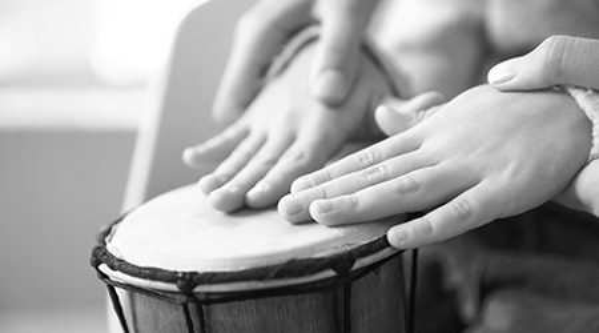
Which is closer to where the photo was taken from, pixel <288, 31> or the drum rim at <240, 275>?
the drum rim at <240, 275>

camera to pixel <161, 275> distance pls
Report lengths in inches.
23.2 in

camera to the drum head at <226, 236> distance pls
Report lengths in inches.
24.0 in

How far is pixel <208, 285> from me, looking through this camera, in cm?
58.5 cm

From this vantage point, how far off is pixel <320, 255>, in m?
0.588 m

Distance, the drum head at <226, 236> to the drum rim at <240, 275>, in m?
0.033 m

